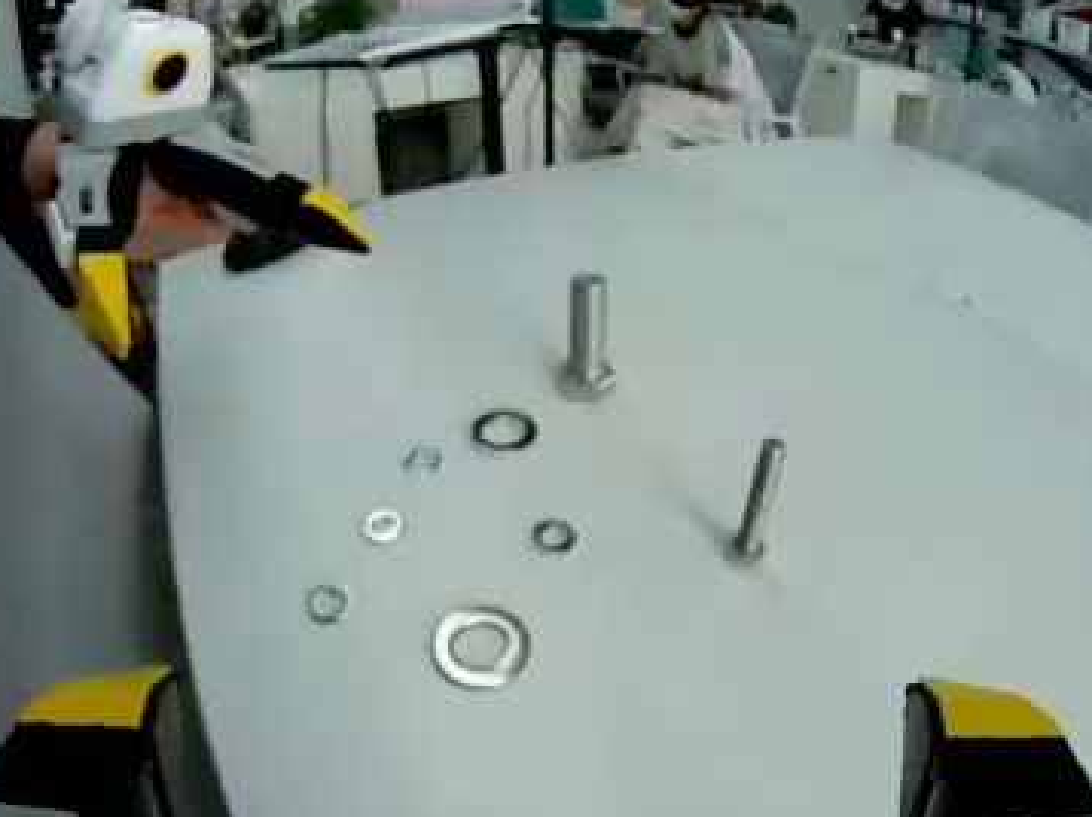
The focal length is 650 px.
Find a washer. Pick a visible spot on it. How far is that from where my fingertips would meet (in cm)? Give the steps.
Where the fingertips would meet: at (537, 700), depth ≈ 12.5 cm
Washer: at (471, 678), depth ≈ 21.5 cm
Ahead = object depth - fingertip depth = 21.5 - 12.5 = 9.0 cm
Right of the fingertips ≈ -2.1 cm
Down from the fingertips ≈ 3.5 cm
Distance = √(ahead² + right² + down²) = √(9.0² + (-2.1)² + 3.5²) = 9.9 cm
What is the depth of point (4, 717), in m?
0.136
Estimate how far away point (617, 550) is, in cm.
26.2
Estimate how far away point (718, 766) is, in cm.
18.2
